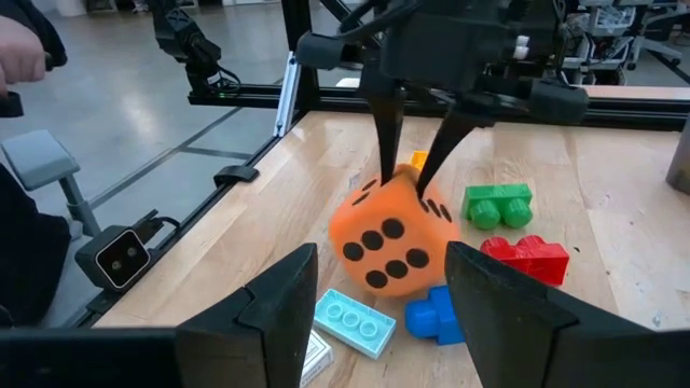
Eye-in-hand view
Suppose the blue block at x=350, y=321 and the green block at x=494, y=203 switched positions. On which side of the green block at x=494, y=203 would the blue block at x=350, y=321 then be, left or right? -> right
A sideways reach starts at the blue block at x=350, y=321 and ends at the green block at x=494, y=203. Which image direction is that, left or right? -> right
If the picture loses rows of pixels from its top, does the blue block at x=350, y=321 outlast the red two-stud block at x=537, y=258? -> yes
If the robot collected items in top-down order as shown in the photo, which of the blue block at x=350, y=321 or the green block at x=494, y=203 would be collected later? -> the blue block
